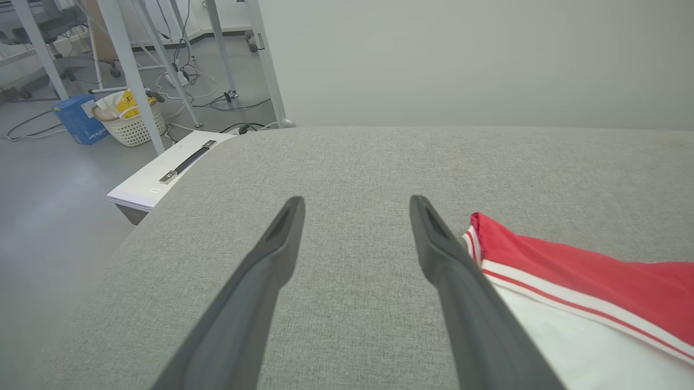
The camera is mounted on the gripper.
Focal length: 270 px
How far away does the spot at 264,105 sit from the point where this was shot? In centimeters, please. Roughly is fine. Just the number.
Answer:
144
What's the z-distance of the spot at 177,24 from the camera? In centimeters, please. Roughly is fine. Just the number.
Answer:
207
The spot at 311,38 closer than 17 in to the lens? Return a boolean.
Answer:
false
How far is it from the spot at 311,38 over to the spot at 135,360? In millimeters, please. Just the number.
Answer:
599
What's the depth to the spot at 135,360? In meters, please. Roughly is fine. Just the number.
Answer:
0.20
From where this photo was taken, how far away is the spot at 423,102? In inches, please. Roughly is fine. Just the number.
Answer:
24
